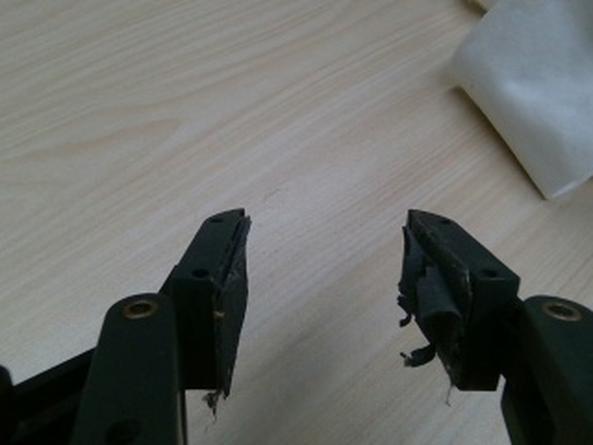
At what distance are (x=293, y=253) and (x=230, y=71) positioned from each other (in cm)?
11.0

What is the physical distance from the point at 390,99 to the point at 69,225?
0.515 feet

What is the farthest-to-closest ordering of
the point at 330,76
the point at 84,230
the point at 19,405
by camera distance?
the point at 330,76
the point at 84,230
the point at 19,405

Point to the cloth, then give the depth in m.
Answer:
(575, 84), 0.168 m

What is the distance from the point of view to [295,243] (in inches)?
6.10

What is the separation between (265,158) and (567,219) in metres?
0.13

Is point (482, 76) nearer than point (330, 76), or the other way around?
point (482, 76)

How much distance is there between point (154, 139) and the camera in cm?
17.8

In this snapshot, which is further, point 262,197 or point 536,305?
point 262,197

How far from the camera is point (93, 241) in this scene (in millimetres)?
149

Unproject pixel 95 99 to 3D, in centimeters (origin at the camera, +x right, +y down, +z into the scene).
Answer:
(-9.6, -5.9, 19.0)

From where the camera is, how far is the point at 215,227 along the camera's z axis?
0.10m

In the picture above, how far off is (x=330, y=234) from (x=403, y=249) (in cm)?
2.9

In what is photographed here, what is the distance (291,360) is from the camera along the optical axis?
131 millimetres

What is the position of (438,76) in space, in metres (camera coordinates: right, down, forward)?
(0.076, -0.078, 0.217)

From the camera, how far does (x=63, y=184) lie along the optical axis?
0.16 m

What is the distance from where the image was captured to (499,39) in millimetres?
182

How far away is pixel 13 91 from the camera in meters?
0.19
